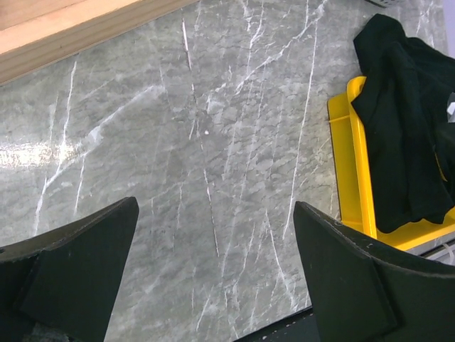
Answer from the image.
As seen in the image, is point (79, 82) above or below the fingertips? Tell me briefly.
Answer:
Point (79, 82) appears above the fingertips in the image.
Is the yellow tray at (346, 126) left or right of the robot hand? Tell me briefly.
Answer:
For alignment with the yellow tray at (346, 126), the direction of travel is right.
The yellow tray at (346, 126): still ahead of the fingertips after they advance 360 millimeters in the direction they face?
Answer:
Nope
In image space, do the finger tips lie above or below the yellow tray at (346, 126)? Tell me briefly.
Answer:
In the photo, the finger tips are below the yellow tray at (346, 126).
